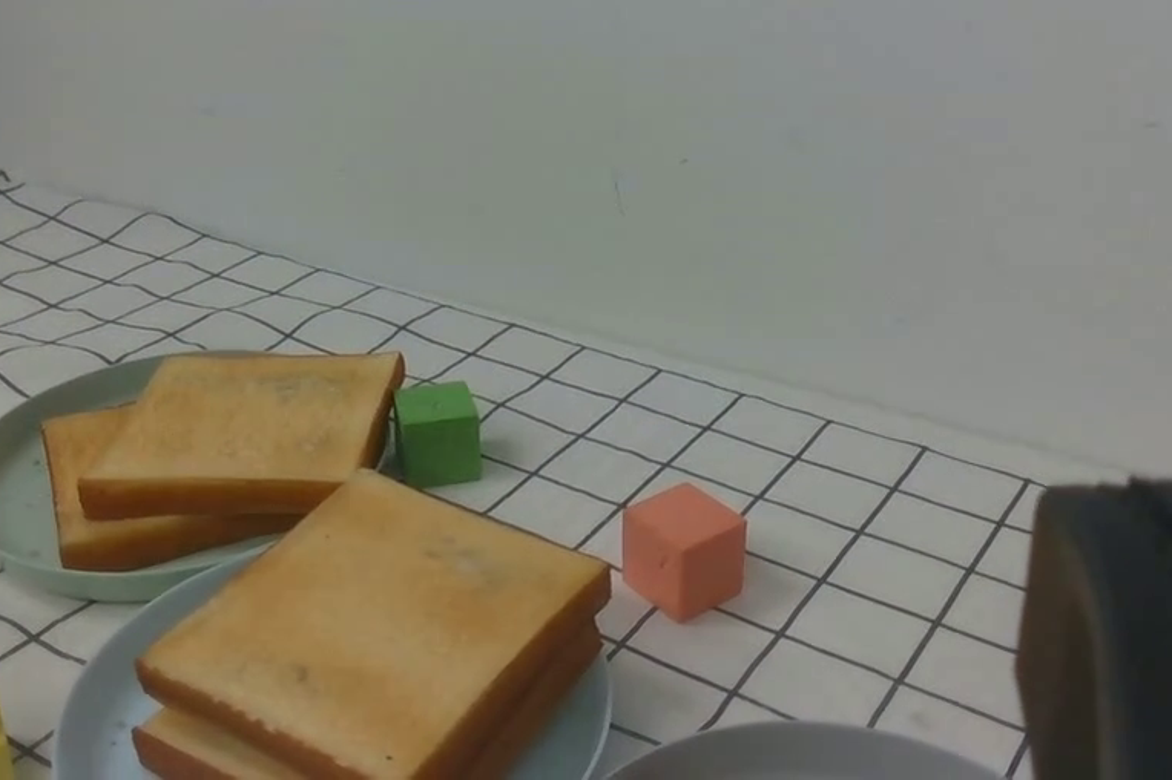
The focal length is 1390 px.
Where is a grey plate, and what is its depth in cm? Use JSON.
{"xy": [108, 705], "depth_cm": 49.7}
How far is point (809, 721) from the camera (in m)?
0.497
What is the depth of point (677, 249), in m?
0.723
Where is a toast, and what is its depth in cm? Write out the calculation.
Location: (252, 429)
Endpoints: (116, 437), (383, 435)
Size in pixels = sqrt((383 - 116)**2 + (437 - 435)**2) = 267 px
True size ~ 11.6 cm
Distance from the camera = focal length * true size / size in pixels = 1390 * 11.6 / 267 = 60.4 cm
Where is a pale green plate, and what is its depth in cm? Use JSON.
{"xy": [6, 514], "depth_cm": 61.3}
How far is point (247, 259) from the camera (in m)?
0.866
